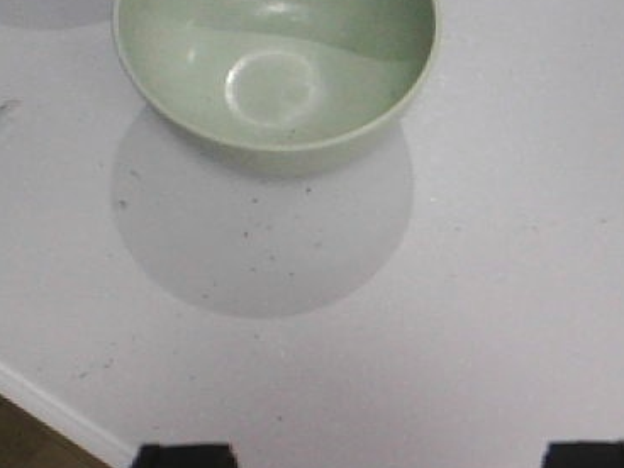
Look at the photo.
Say the depth of the point at <85, 351>.
(A) 61.1 centimetres
(B) 34.6 centimetres
Answer: (B) 34.6 centimetres
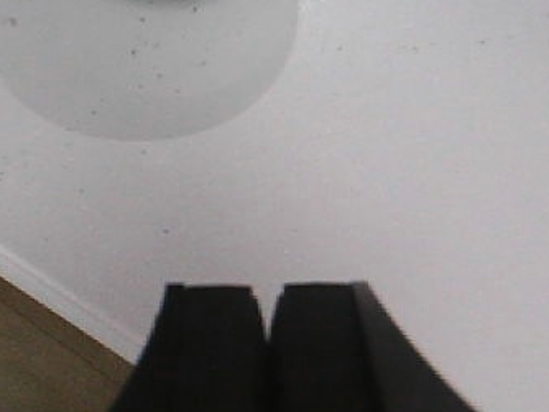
Say the depth of the point at <230, 104>.
(A) 75.5 centimetres
(B) 159.8 centimetres
(C) 35.6 centimetres
Answer: (C) 35.6 centimetres
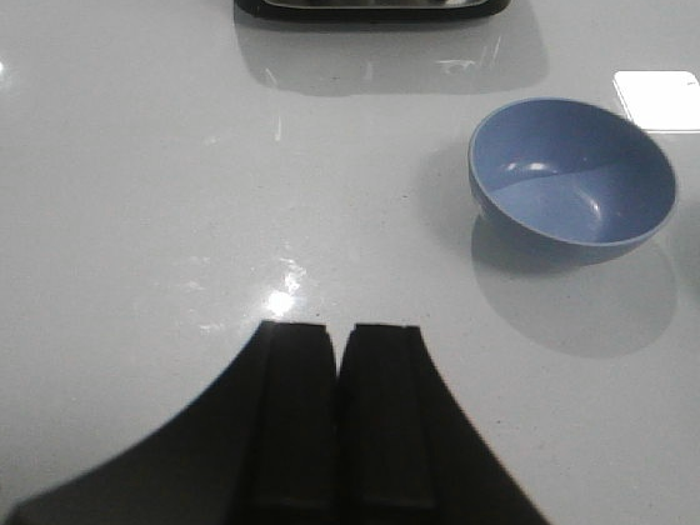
Say the depth of the point at <673, 50>.
(A) 102.6 centimetres
(B) 57.6 centimetres
Answer: (B) 57.6 centimetres
